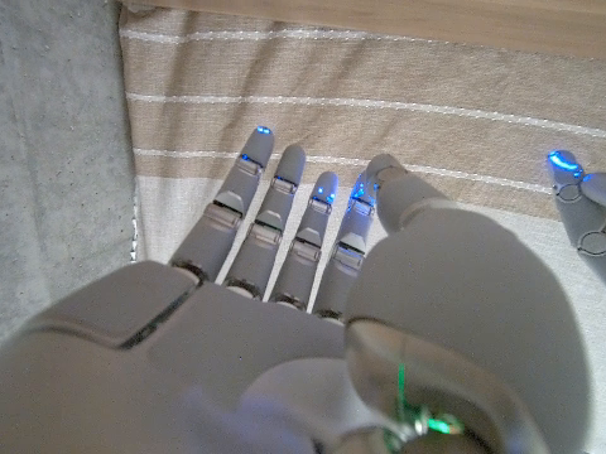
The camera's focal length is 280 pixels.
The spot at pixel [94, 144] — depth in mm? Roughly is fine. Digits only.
608
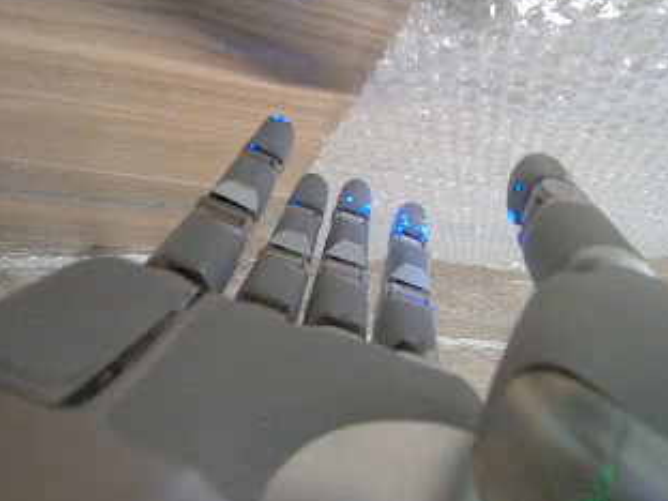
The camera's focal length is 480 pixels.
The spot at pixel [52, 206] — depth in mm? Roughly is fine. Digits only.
479
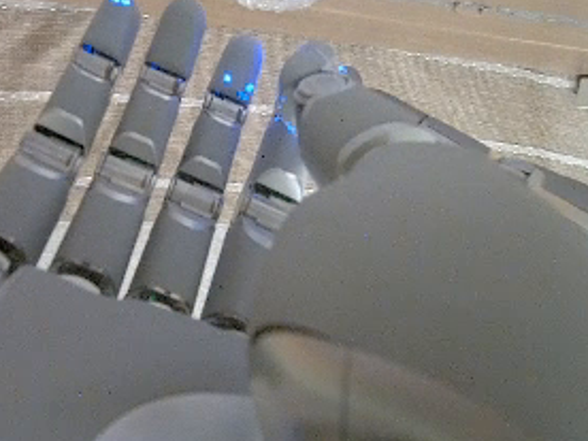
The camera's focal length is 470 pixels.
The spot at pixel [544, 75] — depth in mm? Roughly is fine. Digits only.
828
